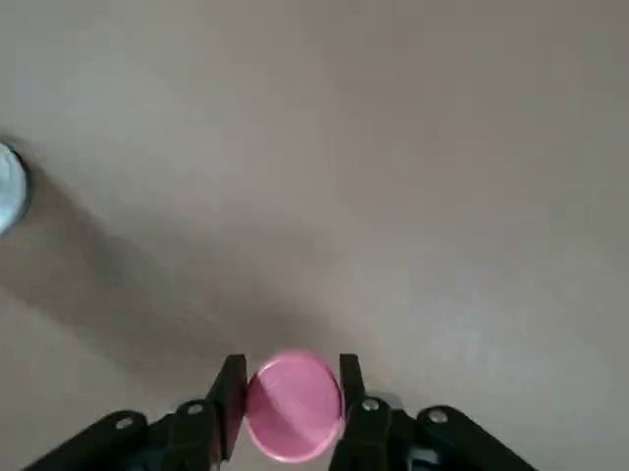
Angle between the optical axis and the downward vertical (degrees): 6
